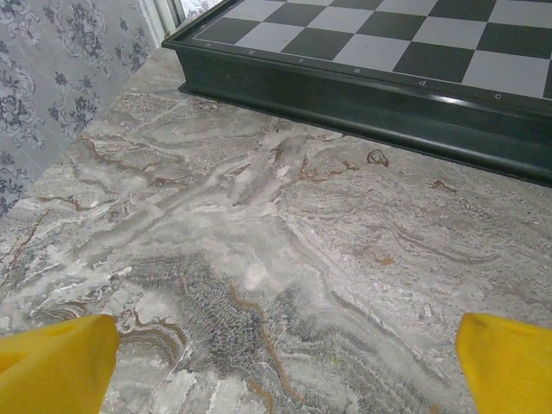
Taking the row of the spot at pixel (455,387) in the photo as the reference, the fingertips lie above it.
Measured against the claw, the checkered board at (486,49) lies right.
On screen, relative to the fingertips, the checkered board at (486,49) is higher.
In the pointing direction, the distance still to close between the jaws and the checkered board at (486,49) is 16.3 centimeters.
